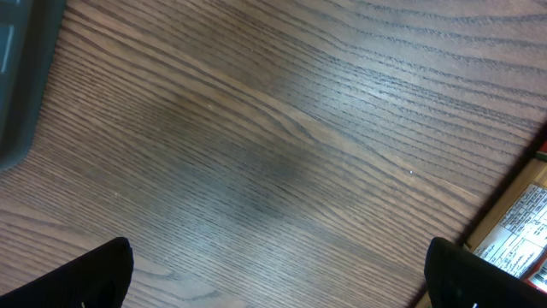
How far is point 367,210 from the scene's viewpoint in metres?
0.209

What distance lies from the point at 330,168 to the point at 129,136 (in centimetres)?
14.9

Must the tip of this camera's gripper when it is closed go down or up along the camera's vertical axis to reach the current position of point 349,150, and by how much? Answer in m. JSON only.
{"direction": "up", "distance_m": 0.037}

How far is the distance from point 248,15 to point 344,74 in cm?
7.4

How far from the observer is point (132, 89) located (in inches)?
7.63

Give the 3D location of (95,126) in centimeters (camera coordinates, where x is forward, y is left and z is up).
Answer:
(20.1, 13.1, 2.1)

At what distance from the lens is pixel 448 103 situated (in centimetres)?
19.0

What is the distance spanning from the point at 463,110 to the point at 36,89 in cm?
29.7

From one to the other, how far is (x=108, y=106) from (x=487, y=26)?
0.262m

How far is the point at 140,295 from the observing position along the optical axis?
236 millimetres

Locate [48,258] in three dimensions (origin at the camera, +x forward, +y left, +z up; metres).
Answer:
(0.231, 0.191, -0.087)

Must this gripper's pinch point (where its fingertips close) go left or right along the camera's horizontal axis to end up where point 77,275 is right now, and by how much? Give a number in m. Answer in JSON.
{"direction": "left", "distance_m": 0.049}

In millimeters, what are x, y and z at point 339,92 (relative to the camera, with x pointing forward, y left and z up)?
(190, -44, 42)

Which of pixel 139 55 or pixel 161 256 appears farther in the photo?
pixel 161 256

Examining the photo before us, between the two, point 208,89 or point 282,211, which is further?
point 282,211

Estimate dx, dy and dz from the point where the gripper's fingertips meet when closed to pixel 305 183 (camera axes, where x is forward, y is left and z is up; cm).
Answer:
(11.1, -2.4, 1.3)

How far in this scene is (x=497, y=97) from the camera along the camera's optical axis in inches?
7.38

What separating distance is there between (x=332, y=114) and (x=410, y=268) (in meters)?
0.139

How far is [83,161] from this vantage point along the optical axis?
20.8 cm

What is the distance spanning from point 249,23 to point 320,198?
13.1 cm

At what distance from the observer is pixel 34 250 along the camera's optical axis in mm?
229

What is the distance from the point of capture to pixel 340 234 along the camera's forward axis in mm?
215

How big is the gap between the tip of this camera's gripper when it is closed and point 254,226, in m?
0.123

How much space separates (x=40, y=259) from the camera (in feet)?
0.758
